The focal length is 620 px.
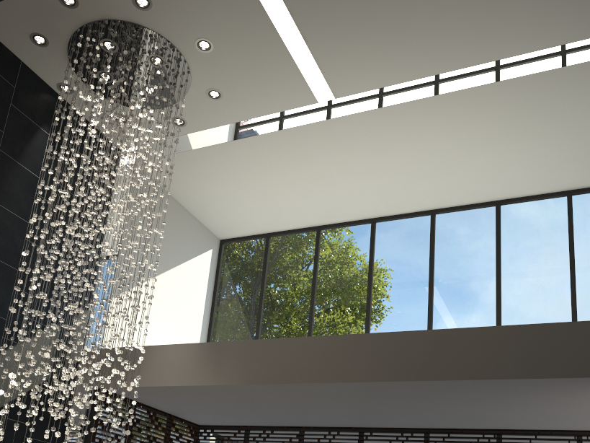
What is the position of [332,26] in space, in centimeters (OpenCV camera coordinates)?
(34, -179, 641)

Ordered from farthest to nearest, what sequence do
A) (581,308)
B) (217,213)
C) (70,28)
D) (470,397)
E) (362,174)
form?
(217,213), (362,174), (581,308), (70,28), (470,397)

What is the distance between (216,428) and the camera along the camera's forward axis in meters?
8.81

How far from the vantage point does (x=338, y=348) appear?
6128 mm

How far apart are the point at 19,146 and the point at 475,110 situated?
494cm

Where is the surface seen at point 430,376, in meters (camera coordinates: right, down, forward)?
(1.25, 1.41, 5.62)

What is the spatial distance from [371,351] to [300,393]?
1.04m

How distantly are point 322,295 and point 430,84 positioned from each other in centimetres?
346

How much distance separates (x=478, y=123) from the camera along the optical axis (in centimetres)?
746

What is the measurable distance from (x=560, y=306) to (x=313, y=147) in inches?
143

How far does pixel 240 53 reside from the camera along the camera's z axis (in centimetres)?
681

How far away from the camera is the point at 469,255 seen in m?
8.59

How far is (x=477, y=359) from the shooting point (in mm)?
5527

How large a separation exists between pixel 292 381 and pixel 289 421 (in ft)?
6.96

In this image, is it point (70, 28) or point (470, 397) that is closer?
point (470, 397)

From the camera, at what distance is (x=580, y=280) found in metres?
7.83

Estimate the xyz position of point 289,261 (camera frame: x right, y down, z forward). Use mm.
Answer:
(-89, 620, 9738)

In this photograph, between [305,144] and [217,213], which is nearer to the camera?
[305,144]

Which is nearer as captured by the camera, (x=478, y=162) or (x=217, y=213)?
(x=478, y=162)

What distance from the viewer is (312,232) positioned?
9823 millimetres

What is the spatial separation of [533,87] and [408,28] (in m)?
1.55

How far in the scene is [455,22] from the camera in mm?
6273

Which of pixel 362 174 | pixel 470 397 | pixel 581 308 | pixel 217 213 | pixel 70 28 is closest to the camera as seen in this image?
pixel 470 397
